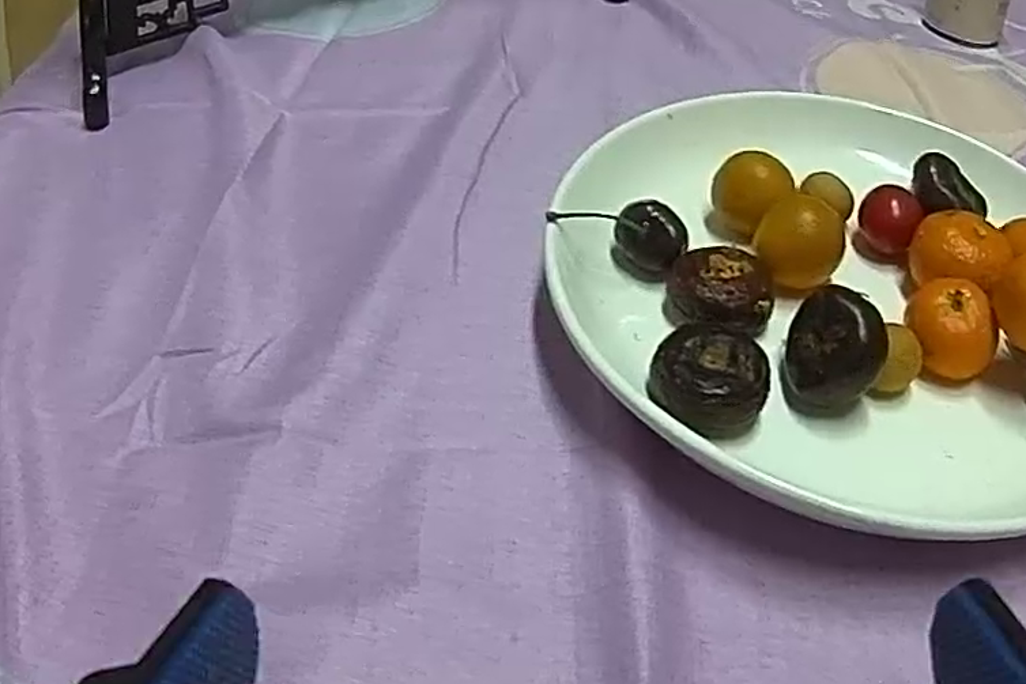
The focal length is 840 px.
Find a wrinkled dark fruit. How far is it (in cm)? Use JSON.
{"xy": [715, 284], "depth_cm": 29.8}
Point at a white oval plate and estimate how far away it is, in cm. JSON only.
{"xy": [942, 461], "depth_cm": 27.1}
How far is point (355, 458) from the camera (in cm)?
26.6
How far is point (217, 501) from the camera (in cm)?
24.9
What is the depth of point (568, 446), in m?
0.277
